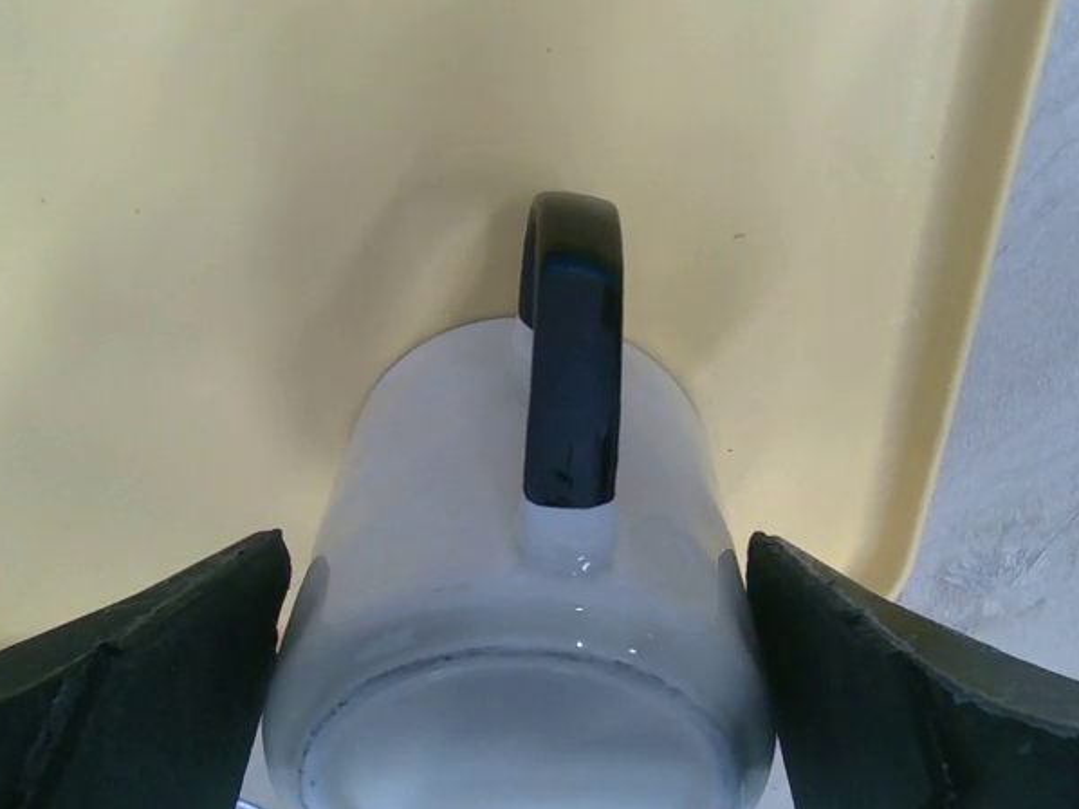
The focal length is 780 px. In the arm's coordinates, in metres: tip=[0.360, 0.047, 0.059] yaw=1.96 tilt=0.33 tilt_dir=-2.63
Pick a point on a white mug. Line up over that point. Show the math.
White mug: pixel (522, 582)
Spot straight below the gripper: (517, 552)
Offset right in the image ~ 0.003 m
Offset up in the image ~ 0.026 m (as if seen from straight overhead; perspective puts the point's pixel below the landing spot)
Image right, in the arm's axes = (cos(yaw), sin(yaw)) = (cos(1.96), sin(1.96)) = (-0.379, 0.925)
Image up, in the arm's axes = (-sin(yaw), cos(yaw)) = (-0.925, -0.379)
Move = offset right * image right + offset up * image up = 0.003 * (-0.379, 0.925) + 0.026 * (-0.925, -0.379) = (-0.025, -0.007) m
Goal = tip + move = (0.360, 0.047) + (-0.025, -0.007) = (0.335, 0.040) m
Distance to move = sqrt((-0.025)**2 + (-0.007)**2) = 0.026 m
Already lined up (within 0.02 m)? 0.026 >= 0.02, so no
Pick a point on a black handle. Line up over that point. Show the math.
Black handle: pixel (571, 345)
Spot straight below the gripper: (517, 552)
Offset right in the image ~ 0.009 m
Offset up in the image ~ 0.054 m
Image right, in the arm's axes = (cos(yaw), sin(yaw)) = (cos(1.96), sin(1.96)) = (-0.379, 0.925)
Image up, in the arm's axes = (-sin(yaw), cos(yaw)) = (-0.925, -0.379)
Move = offset right * image right + offset up * image up = 0.009 * (-0.379, 0.925) + 0.054 * (-0.925, -0.379) = (-0.053, -0.012) m
Goal = tip + move = (0.360, 0.047) + (-0.053, -0.012) = (0.307, 0.035) m
Distance to move = sqrt((-0.053)**2 + (-0.012)**2) = 0.054 m
Already lined up (within 0.02 m)? 0.054 >= 0.02, so no
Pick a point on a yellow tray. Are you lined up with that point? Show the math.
Yellow tray: pixel (143, 259)
Spot straight below the gripper: (517, 552)
Offset right in the image ~ -0.082 m
Offset up in the image ~ 0.043 m
Image right, in the arm's axes = (cos(yaw), sin(yaw)) = (cos(1.96), sin(1.96)) = (-0.379, 0.925)
Image up, in the arm's axes = (-sin(yaw), cos(yaw)) = (-0.925, -0.379)
Move = offset right * image right + offset up * image up = -0.082 * (-0.379, 0.925) + 0.043 * (-0.925, -0.379) = (-0.009, -0.092) m
Goal = tip + move = (0.360, 0.047) + (-0.009, -0.092) = (0.351, -0.045) m
Distance to move = sqrt((-0.009)**2 + (-0.092)**2) = 0.092 m
Lined up (within 0.02 m)? 0.092 >= 0.02, so no
